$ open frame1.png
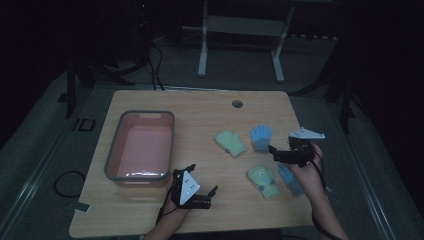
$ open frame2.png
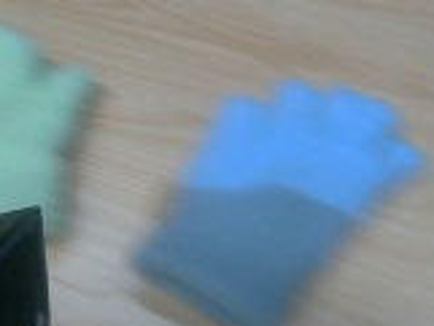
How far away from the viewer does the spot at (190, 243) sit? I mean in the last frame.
208 mm
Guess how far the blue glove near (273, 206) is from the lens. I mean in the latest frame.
222 mm
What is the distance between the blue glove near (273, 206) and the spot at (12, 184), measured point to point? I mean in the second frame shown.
100 mm
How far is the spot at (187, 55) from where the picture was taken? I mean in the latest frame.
296 mm
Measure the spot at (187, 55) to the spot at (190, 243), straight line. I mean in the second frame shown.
120 mm
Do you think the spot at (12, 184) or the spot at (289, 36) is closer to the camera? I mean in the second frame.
the spot at (12, 184)
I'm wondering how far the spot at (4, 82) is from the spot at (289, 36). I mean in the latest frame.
142 mm
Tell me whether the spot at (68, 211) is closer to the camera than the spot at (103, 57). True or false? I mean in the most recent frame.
true
